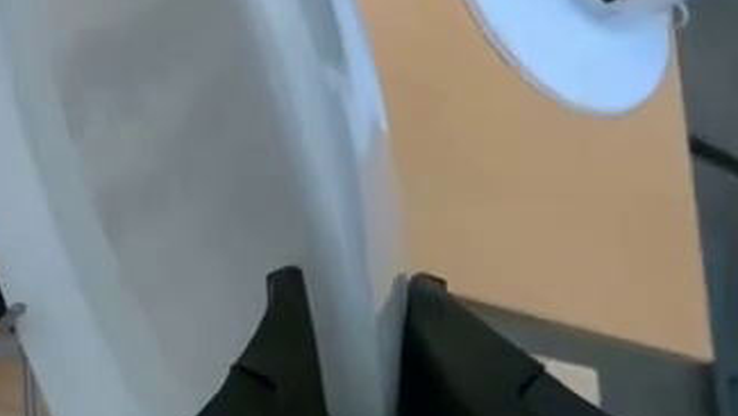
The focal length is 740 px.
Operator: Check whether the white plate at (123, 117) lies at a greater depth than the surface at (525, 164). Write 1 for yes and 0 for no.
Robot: 0
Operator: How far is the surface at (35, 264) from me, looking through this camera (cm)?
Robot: 17.7 centimetres
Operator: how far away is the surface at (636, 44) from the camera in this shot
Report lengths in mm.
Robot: 672 millimetres
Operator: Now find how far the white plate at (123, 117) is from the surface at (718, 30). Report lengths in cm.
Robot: 255.6 centimetres
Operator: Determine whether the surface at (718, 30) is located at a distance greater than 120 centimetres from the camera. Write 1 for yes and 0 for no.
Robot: 1
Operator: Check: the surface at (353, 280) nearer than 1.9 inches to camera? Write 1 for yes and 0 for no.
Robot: 0
